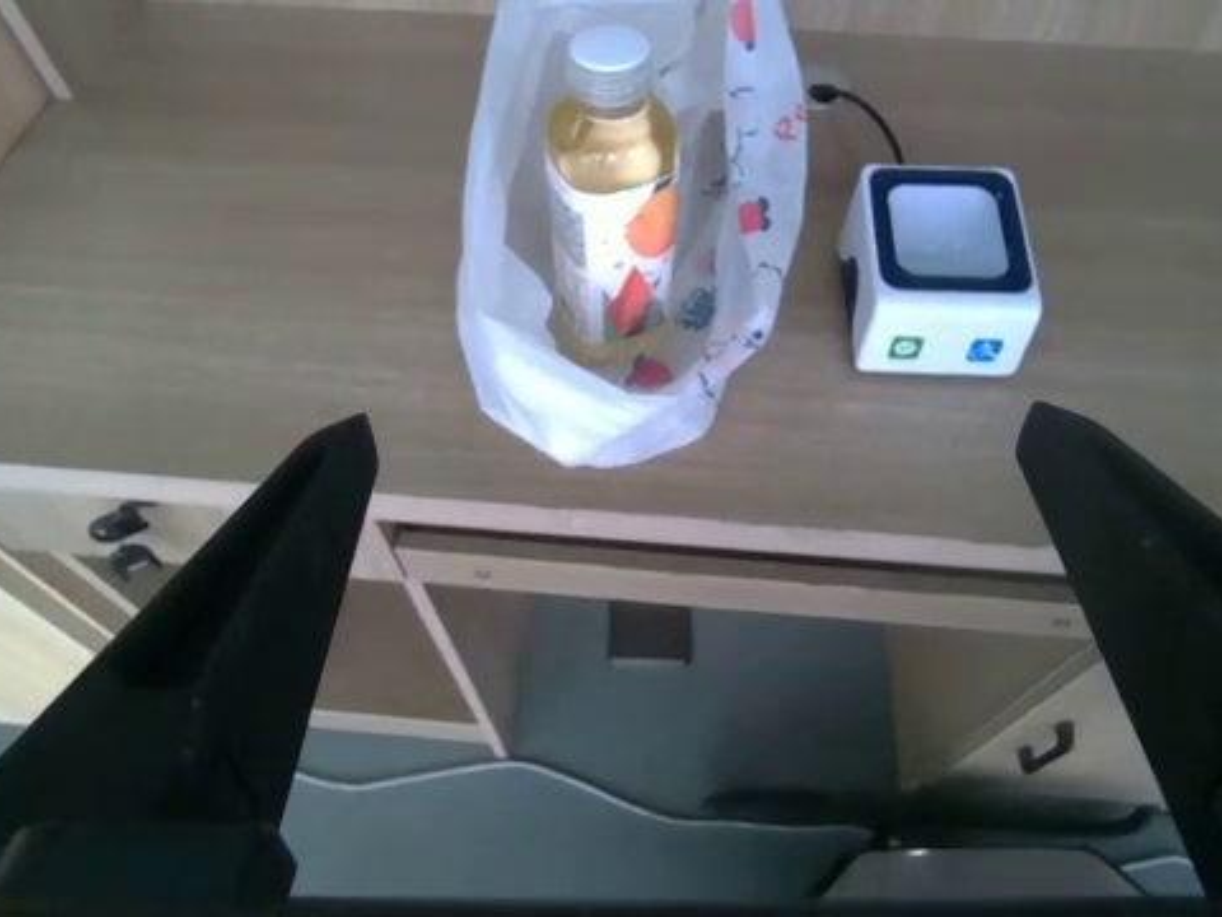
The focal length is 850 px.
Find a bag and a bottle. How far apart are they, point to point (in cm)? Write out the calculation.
Bag: pixel (602, 419), depth: about 40.3 cm
Bottle: pixel (612, 128), depth: about 39.0 cm
Offset across the image: about 13.3 cm
Depth offset = 40.3 - 39.0 = 1.3 cm
Total distance = sqrt(offset across the image^2 + depth offset^2) = sqrt(13.3^2 + 1.3^2) = 13.4 cm
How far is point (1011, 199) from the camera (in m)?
0.491
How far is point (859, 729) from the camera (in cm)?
110.5
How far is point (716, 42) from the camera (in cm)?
55.2
